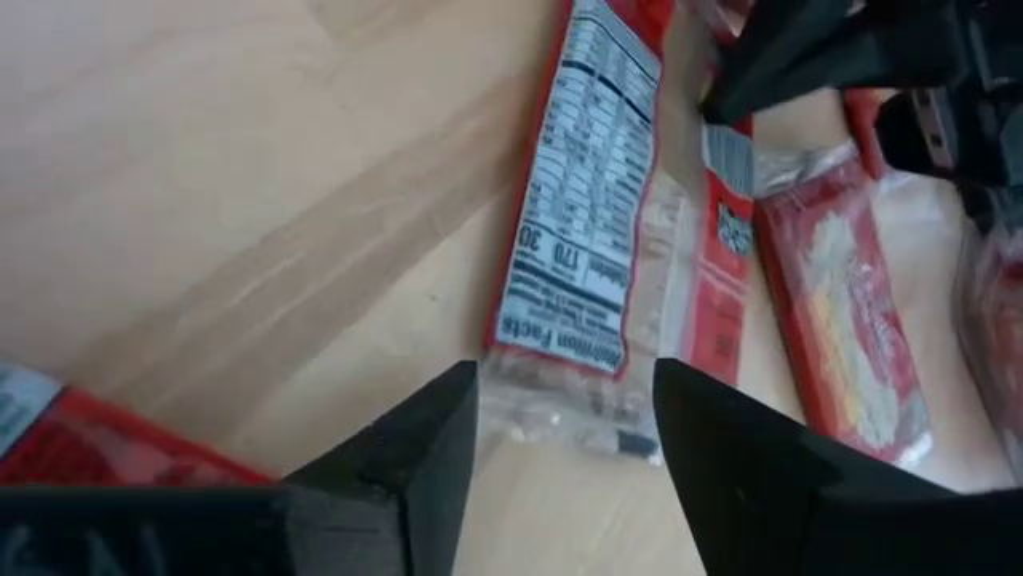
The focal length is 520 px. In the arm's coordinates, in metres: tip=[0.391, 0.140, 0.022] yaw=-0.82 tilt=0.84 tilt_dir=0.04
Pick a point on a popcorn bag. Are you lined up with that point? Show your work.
Popcorn bag: pixel (584, 208)
Spot straight below the gripper: (492, 384)
Error right in the picture ≈ 0.024 m
Error up in the picture ≈ 0.050 m
Picture right, in the arm's axes = (cos(yaw), sin(yaw)) = (cos(-0.82), sin(-0.82)) = (0.682, -0.731)
Picture up, in the arm's axes = (-sin(yaw), cos(yaw)) = (0.731, 0.682)
Move = error right × picture right + error up × picture up = 0.024 × (0.682, -0.731) + 0.050 × (0.731, 0.682) = (0.053, 0.017) m
Target = tip + move = (0.391, 0.140) + (0.053, 0.017) = (0.444, 0.157) m
Distance to move = √(0.053² + 0.017²) = 0.056 m
Lined up (within 0.02 m)? 0.056 ≥ 0.02, so no
